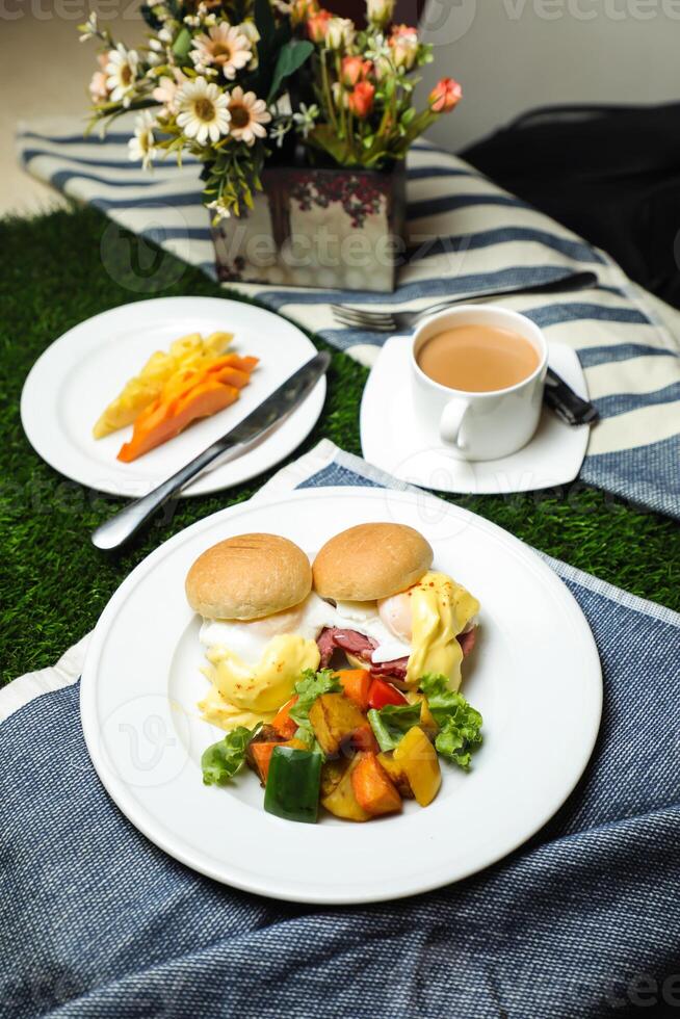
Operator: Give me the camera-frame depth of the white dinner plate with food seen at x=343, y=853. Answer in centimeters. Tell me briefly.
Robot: Roughly 69.6 centimetres from the viewpoint.
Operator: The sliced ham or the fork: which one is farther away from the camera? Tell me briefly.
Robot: The fork, it's more distant.
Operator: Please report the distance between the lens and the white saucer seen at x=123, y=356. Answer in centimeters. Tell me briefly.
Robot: The depth is 98.4 centimetres.
